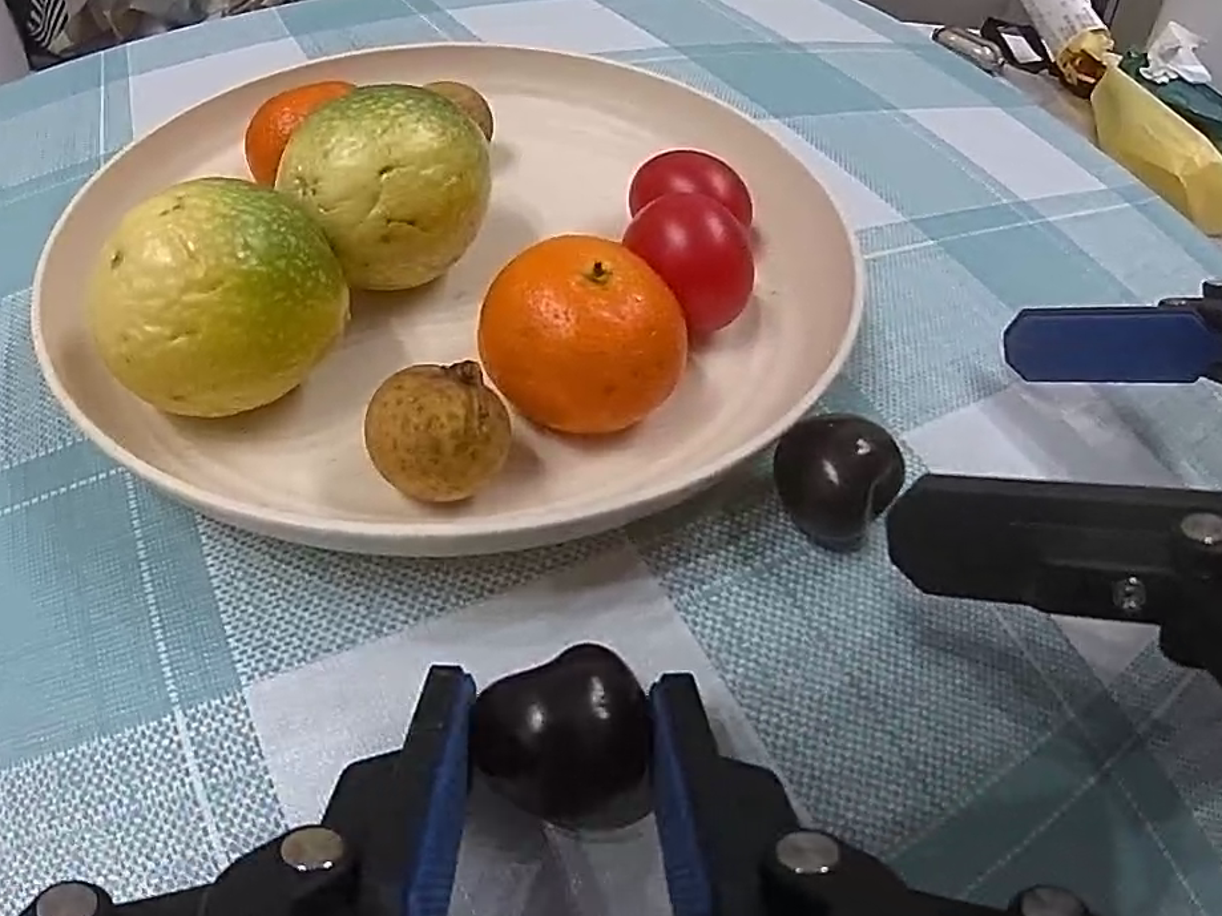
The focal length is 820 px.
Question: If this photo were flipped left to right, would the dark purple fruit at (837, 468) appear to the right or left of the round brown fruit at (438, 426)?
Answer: left

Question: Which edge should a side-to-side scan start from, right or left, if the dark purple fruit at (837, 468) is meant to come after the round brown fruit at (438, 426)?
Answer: left

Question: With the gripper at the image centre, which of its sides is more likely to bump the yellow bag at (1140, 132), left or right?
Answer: right

